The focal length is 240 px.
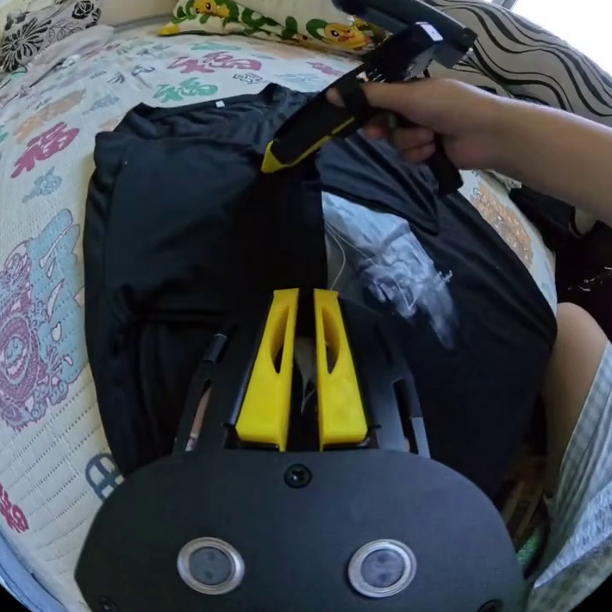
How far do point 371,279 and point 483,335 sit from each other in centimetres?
16.4

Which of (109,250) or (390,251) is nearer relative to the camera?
(109,250)

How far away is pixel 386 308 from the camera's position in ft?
0.762

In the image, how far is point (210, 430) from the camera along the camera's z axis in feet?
0.203

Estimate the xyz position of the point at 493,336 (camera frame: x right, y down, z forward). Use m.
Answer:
(0.235, 0.043, 0.251)

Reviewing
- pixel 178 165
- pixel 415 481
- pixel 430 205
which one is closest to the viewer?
pixel 415 481

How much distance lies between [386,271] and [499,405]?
0.218 meters

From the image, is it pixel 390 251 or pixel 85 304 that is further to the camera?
pixel 390 251

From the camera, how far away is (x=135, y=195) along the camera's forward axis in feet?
0.644

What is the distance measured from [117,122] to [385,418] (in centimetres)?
49.4

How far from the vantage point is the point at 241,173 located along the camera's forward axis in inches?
9.69

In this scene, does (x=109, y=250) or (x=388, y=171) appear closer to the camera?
(x=109, y=250)

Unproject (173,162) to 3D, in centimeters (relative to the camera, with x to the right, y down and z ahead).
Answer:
(-15.5, -16.4, 22.6)

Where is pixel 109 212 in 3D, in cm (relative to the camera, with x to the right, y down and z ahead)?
(-19.6, -8.9, 18.2)

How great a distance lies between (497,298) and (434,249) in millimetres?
120

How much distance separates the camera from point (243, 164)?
0.820 feet

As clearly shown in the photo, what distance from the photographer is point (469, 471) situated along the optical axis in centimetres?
19.1

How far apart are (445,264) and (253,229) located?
9.25 inches

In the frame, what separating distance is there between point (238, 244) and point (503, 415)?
36.2cm

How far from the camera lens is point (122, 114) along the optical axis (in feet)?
0.833

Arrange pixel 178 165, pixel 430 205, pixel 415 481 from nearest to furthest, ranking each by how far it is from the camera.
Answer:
pixel 415 481
pixel 178 165
pixel 430 205

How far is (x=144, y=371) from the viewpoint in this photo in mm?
157

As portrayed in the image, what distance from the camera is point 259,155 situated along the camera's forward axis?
0.258 metres
